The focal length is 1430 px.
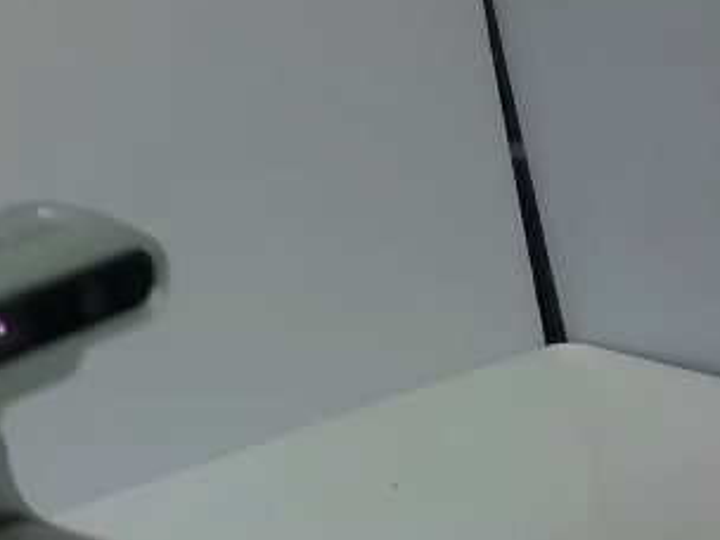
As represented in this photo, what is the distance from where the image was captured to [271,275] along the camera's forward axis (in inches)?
35.38

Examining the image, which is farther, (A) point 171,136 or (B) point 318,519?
(A) point 171,136

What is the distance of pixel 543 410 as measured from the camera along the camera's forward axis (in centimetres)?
86.3

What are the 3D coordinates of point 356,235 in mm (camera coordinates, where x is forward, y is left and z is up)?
(919, 2, 22)

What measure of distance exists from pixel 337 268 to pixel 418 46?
0.148 m

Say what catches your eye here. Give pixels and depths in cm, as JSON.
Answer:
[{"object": "bench", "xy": [673, 477], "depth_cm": 72.0}]

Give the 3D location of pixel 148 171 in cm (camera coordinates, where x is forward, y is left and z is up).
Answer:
(85.3, 12.7, 5.9)

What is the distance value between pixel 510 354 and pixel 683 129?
0.742 ft

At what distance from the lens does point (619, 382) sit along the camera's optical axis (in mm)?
885

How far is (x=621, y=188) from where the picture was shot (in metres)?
0.890

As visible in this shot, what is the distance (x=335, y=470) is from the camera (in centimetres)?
83.5

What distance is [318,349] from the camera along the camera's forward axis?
0.921 meters

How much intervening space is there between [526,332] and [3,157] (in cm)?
37.7

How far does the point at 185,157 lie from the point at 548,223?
264 millimetres

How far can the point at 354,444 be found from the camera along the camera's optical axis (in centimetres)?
87.3

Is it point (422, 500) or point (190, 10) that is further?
point (190, 10)

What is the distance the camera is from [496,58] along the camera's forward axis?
3.088ft
